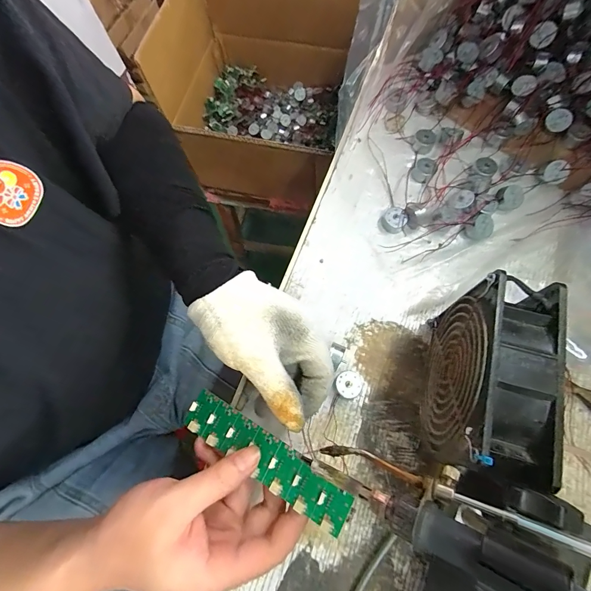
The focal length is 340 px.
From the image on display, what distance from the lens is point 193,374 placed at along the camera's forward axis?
1.414ft

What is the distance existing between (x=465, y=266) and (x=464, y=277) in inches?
0.55

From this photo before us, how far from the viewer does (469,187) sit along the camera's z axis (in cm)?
35.1

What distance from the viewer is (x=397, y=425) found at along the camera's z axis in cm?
29.5

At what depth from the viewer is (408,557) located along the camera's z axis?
0.859ft

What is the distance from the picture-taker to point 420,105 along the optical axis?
39.2 cm

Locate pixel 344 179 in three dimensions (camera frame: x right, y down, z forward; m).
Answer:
(0.055, -0.130, 0.374)

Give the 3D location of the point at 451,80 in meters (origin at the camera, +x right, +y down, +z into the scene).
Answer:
(0.179, -0.246, 0.384)

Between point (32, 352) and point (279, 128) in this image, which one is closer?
point (32, 352)

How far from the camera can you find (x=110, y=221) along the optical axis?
310 mm

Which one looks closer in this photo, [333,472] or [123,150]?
[333,472]

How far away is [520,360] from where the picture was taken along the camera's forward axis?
193 millimetres

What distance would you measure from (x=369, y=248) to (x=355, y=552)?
26.6 centimetres

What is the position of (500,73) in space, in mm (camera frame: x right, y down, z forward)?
(230, -250, 377)

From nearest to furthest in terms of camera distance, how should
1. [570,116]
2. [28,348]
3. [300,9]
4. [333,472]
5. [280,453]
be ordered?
[333,472] → [280,453] → [28,348] → [570,116] → [300,9]

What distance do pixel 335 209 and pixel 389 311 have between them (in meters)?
0.126

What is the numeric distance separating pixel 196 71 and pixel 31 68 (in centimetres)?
62.1

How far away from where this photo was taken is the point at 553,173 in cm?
34.3

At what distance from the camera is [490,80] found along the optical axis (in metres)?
0.384

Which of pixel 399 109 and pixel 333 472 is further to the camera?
pixel 399 109

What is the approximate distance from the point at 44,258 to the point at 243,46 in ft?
2.269

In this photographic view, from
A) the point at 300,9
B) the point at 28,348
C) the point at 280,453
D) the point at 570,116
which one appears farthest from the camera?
the point at 300,9

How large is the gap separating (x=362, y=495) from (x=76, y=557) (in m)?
0.181
